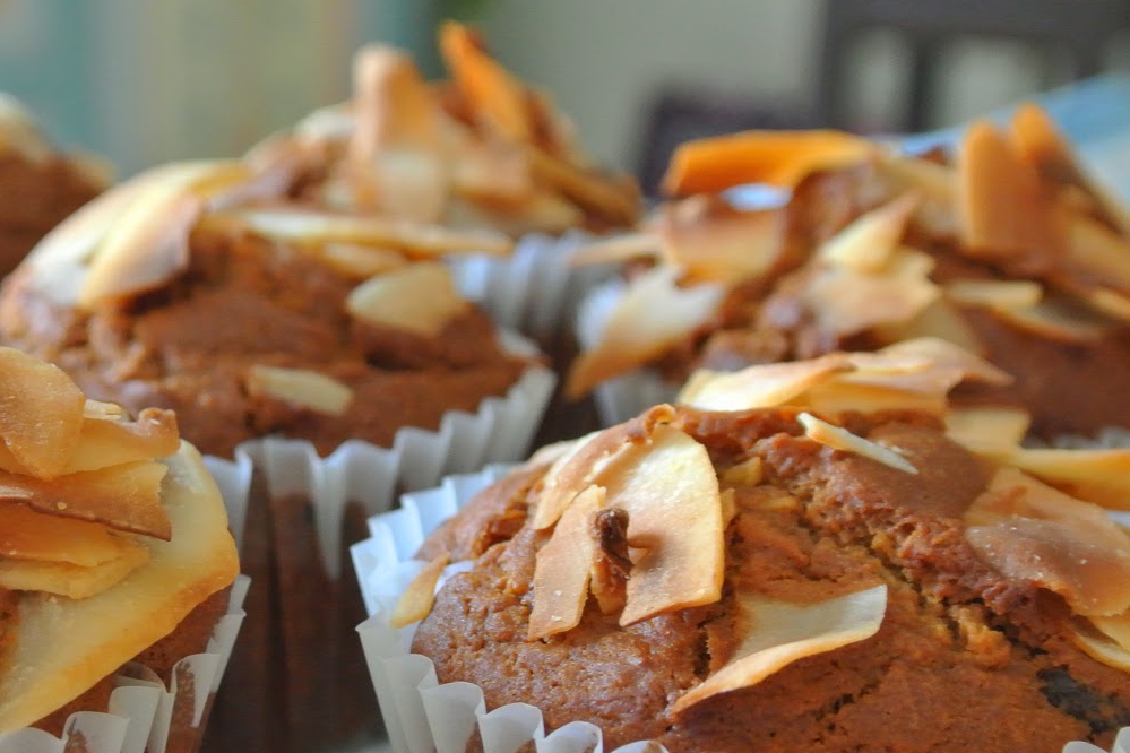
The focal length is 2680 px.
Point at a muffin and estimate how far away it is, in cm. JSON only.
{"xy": [279, 396], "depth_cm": 29.3}
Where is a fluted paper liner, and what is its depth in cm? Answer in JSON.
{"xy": [313, 577], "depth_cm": 30.1}
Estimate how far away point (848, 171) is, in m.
0.326
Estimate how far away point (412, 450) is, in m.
0.297
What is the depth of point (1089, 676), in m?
0.237
